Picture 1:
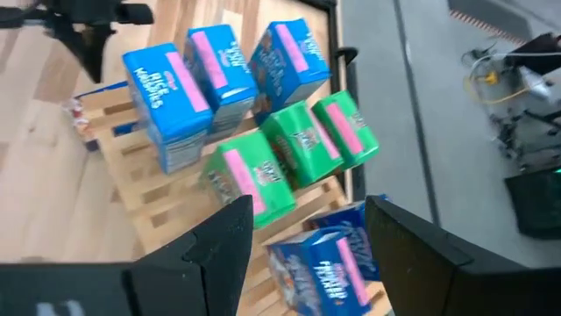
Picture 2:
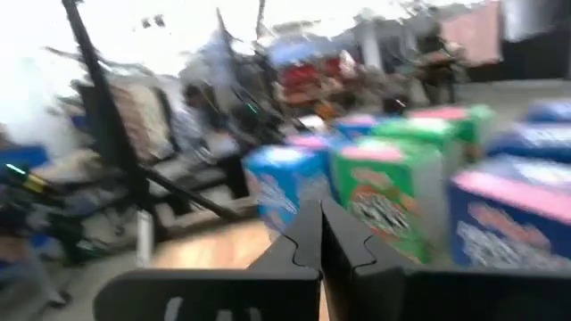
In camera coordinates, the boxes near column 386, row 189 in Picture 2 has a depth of 0.7 feet.
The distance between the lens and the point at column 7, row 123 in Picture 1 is 1.3 feet.
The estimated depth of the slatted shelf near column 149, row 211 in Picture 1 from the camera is 1.0 feet.
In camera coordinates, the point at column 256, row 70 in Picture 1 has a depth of 1.1 feet.
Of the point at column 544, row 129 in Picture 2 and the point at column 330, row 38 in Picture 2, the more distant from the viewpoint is the point at column 330, row 38 in Picture 2.
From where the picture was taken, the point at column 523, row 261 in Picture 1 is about 6.9 feet away.
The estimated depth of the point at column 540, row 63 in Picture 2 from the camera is 12.2 feet.
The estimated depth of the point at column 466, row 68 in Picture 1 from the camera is 8.7 feet.
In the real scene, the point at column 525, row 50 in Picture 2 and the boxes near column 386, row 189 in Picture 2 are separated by 16.1 feet, point to point.
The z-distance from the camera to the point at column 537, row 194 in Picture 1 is 6.9 feet.
